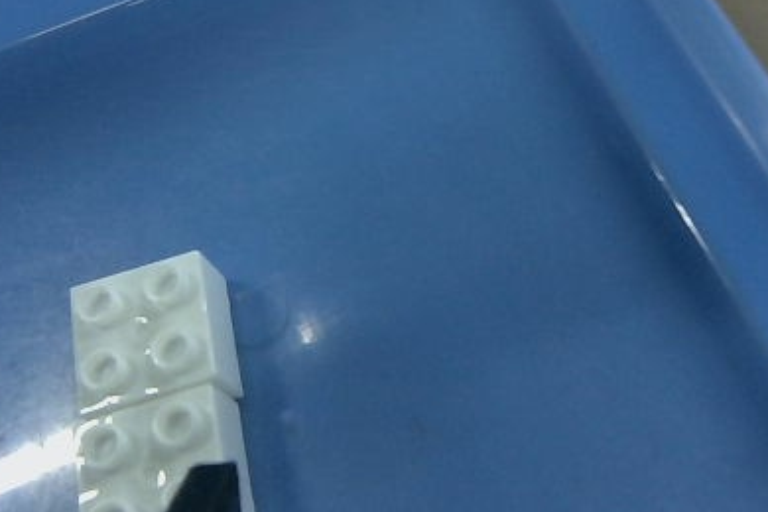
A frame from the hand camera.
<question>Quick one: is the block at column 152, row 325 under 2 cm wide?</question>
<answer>No.</answer>
